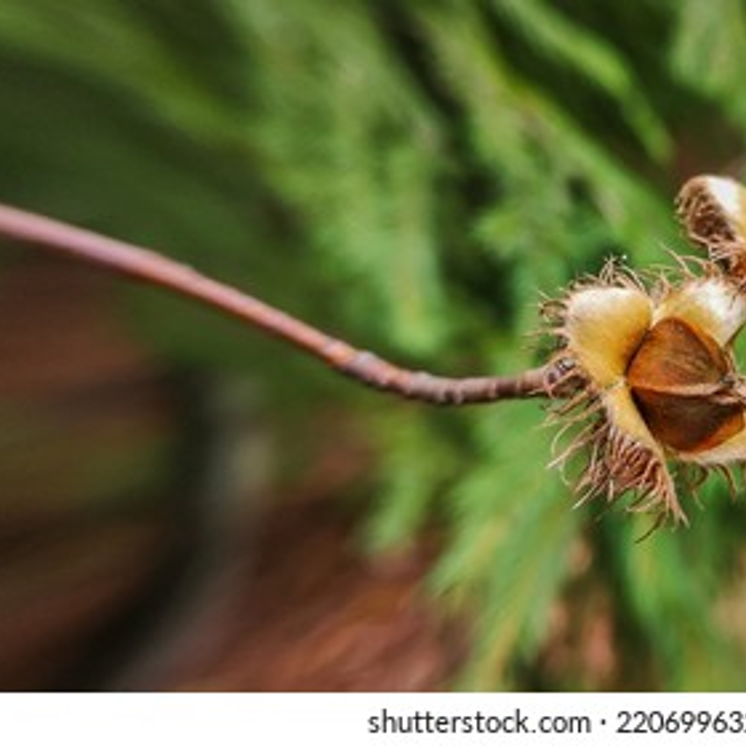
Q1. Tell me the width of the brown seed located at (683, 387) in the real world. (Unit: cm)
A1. 1.1

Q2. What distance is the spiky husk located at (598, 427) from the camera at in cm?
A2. 18.6

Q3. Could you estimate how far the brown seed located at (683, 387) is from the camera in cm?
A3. 18.1

